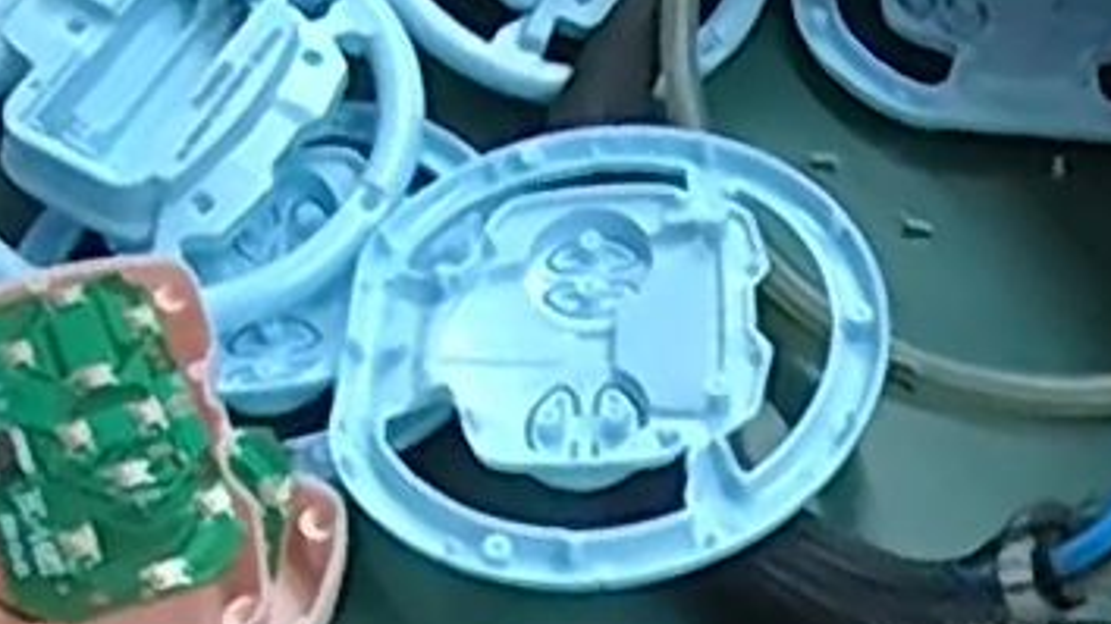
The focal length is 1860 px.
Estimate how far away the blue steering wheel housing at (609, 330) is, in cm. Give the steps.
Opposite edges: (338, 358), (890, 358)
Actual span ≈ 10.5 cm
Span in the image = 890 - 338 = 552 px
Distance from the camera = focal length × actual span / span in the image = 1860 × 10.5 / 552 = 35.4 cm
